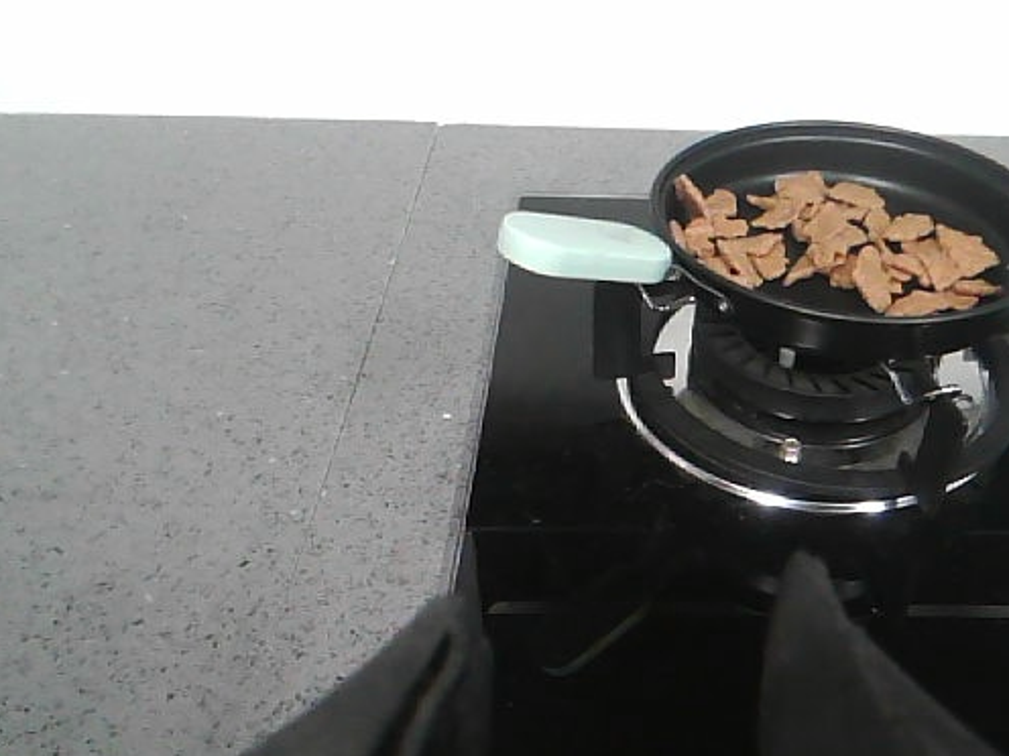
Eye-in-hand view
Q: How long is the mint-green handle near (x=554, y=244) physically in centimetres? A rough figure will do. Don't use digits.
A: six centimetres
Q: which is deeper the mint-green handle near (x=554, y=244) or the black frying pan near (x=924, y=173)
A: the black frying pan
Q: Between the mint-green handle near (x=554, y=244) and the black frying pan near (x=924, y=173), what's the distance in centimetres? A rough figure will do. Don't use digits.
A: twenty-two centimetres
